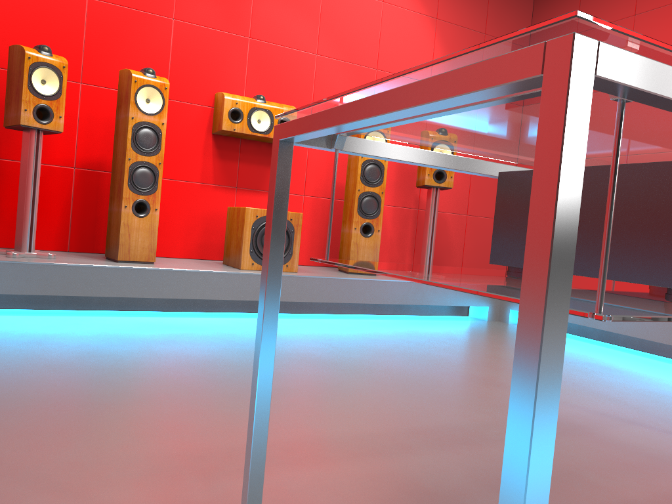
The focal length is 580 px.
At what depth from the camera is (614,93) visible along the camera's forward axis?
447 millimetres

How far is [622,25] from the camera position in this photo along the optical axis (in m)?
4.24

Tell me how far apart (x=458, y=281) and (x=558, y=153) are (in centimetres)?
29

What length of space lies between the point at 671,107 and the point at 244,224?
2.96m

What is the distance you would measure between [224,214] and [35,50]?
1.47 m

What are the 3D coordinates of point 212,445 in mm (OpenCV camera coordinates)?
(-287, 452, 1355)

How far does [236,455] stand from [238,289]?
1.88 m

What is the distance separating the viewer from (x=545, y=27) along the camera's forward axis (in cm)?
42

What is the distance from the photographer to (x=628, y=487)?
1.33 m

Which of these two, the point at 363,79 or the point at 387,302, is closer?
the point at 387,302

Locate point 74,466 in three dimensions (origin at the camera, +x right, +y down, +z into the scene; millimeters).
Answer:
(-531, 435, 1182)

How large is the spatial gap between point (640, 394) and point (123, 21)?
338 cm

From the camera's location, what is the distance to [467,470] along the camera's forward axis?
1.35 metres

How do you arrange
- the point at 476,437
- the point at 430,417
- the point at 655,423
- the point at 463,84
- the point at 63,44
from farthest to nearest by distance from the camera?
the point at 63,44 > the point at 655,423 > the point at 430,417 > the point at 476,437 > the point at 463,84

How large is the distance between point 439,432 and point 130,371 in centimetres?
102

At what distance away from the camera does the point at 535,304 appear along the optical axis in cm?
41

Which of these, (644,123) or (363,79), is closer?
(644,123)

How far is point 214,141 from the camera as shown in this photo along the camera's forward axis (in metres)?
3.83

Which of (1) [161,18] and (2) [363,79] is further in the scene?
(2) [363,79]

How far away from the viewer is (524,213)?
84 centimetres

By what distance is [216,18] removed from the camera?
12.4ft

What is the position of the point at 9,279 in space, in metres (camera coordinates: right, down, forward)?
(-1.48, 0.13, 2.64)

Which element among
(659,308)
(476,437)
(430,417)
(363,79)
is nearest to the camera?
(659,308)
